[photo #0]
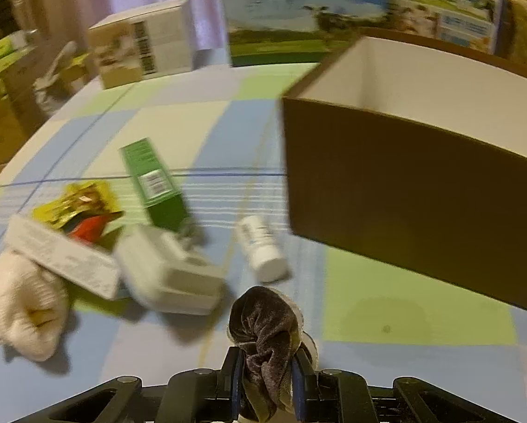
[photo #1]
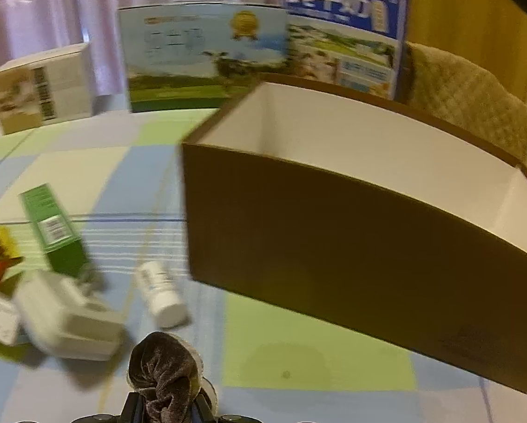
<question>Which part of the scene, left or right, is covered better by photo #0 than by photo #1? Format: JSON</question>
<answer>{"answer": "left"}</answer>
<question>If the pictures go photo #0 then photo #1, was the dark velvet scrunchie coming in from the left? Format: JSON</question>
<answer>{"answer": "no"}</answer>
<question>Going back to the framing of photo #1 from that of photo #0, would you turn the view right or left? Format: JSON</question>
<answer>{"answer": "right"}</answer>
